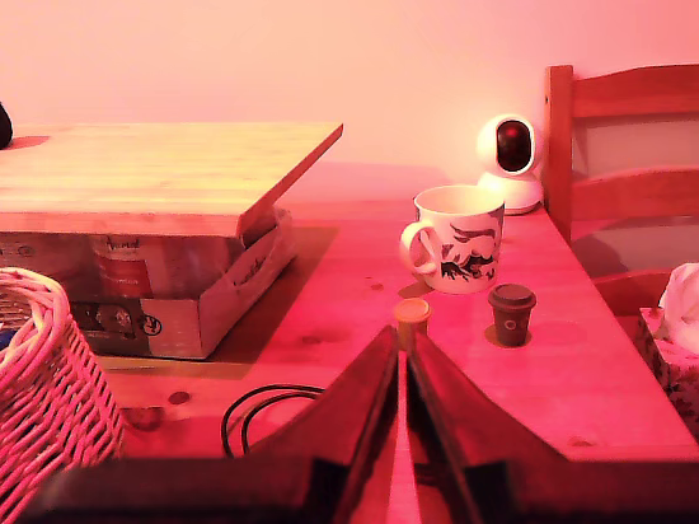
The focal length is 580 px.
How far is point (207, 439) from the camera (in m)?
0.374
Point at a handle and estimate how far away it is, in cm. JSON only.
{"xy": [430, 268], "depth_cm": 54.8}
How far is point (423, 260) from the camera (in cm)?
55.0
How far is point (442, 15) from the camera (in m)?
0.753
